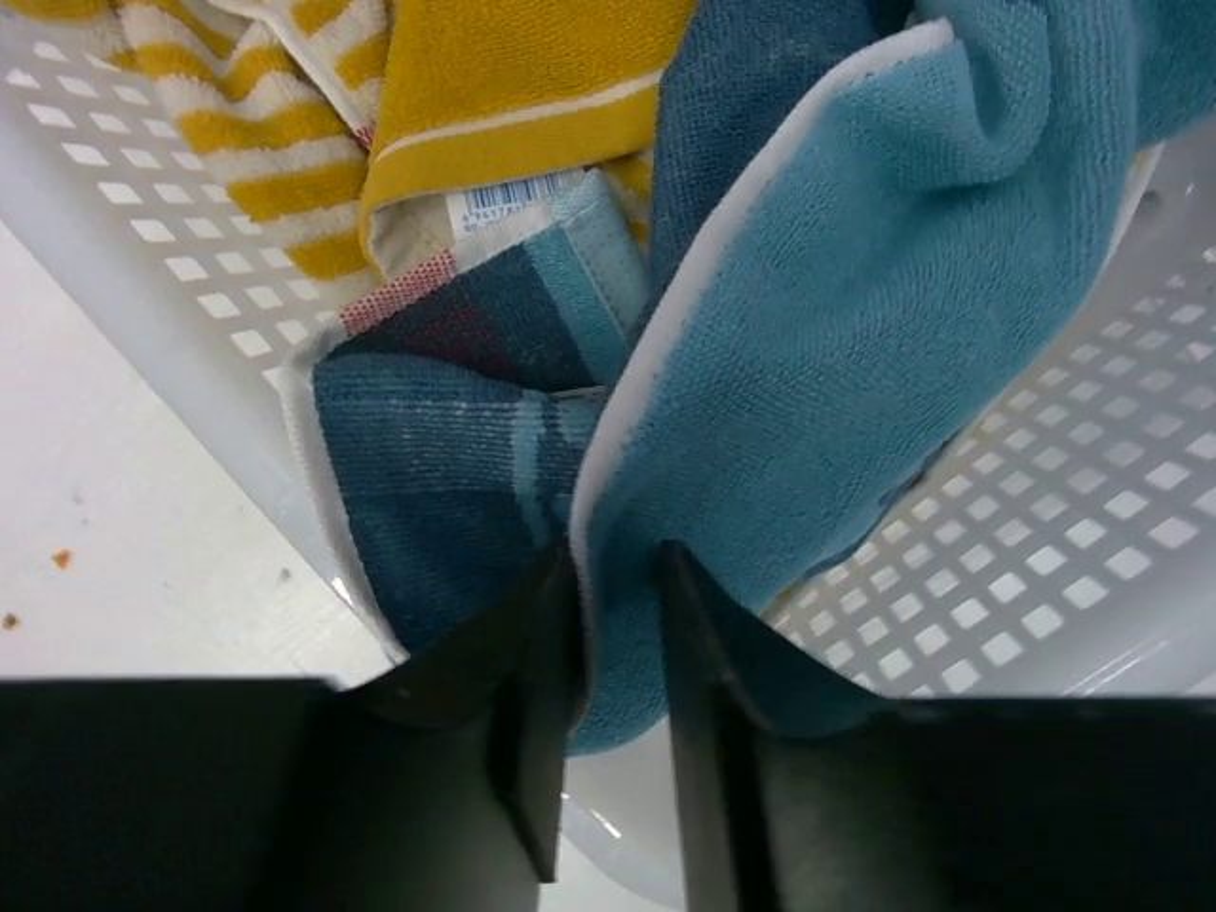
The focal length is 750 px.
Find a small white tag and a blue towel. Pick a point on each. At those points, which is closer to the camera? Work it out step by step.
Small white tag: pixel (475, 208), depth ≈ 17.5 cm
Blue towel: pixel (914, 232), depth ≈ 14.7 cm
Compare the depths: 14.7 < 17.5
Answer: blue towel
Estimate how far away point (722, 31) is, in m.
0.15
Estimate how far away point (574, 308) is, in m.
0.18
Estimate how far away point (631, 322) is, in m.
0.18
